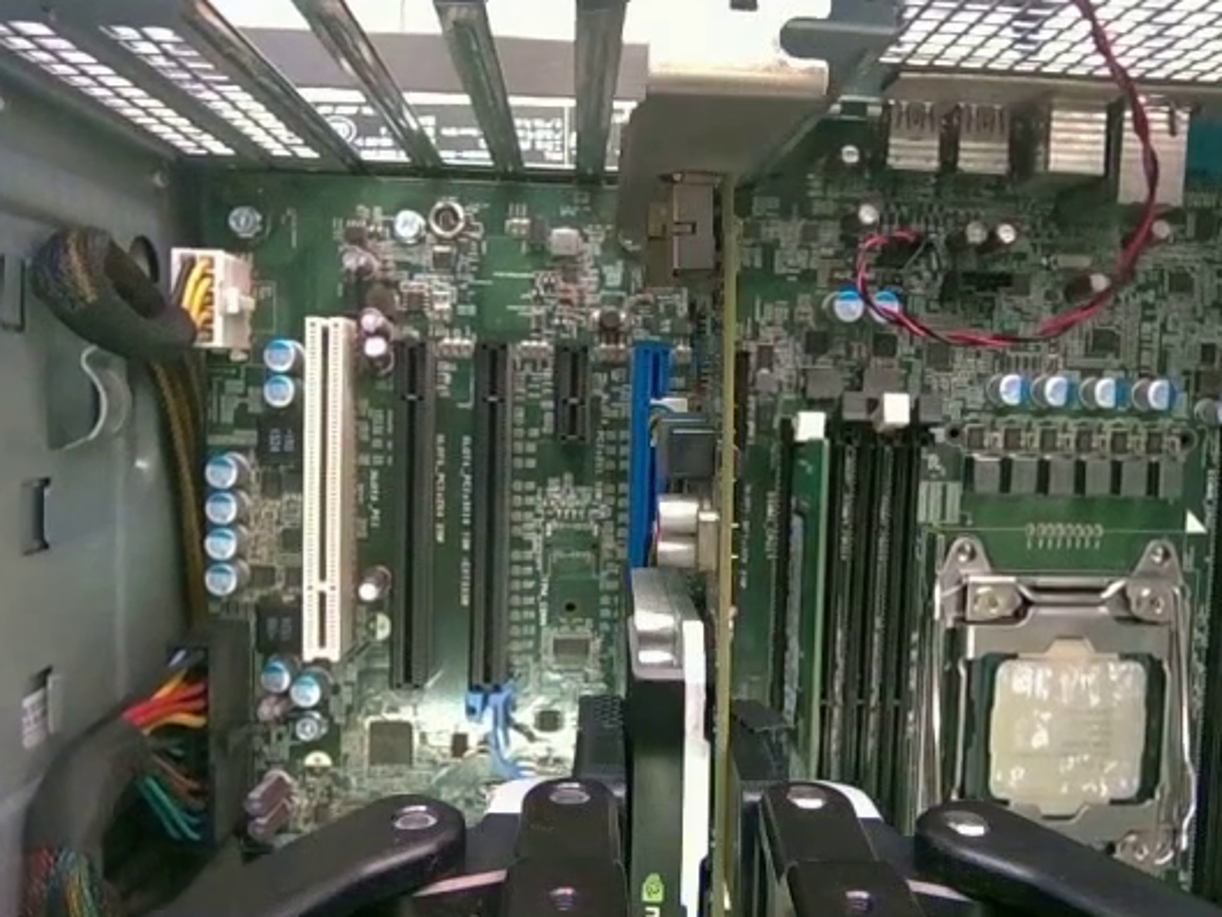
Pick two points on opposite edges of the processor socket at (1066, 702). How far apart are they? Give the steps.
True size ≈ 7.4 cm
Opposite edges: (924, 701), (1186, 704)
Size in pixels = √((1186 − 924)² + (704 − 701)²) = 262 px
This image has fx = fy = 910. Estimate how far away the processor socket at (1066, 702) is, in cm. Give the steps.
Depth = focal length × true size / size in pixels = 910 × 7.4 / 262 = 25.7 cm
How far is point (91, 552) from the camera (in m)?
0.197
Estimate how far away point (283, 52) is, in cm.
15.3
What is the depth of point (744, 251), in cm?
24.1
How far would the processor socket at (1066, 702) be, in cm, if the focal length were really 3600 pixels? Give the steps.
Depth = focal length × true size / size in pixels = 3600 × 7.4 / 262 = 101.7 cm
